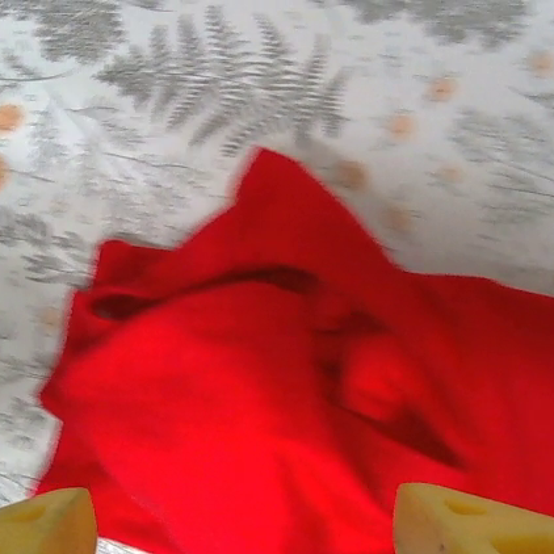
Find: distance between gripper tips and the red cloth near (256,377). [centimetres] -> ~13.5 centimeters
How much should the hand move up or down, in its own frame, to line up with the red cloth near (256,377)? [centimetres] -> down 5.0 centimeters
